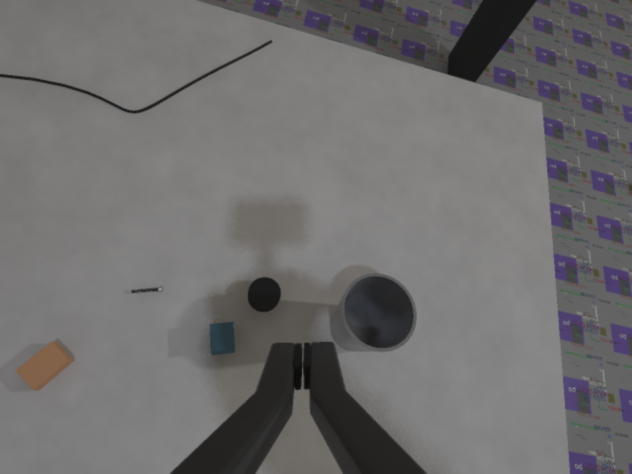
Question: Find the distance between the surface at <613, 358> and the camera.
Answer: 1.229 m.

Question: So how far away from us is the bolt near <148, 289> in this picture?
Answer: 0.409 m.

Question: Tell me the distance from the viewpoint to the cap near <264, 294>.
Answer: 0.418 m.

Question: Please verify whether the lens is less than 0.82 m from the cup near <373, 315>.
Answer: Yes.

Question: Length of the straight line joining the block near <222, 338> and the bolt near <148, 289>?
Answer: 0.097 m.

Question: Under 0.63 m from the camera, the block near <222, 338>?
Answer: Yes.

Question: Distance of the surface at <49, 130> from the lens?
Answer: 0.461 m.

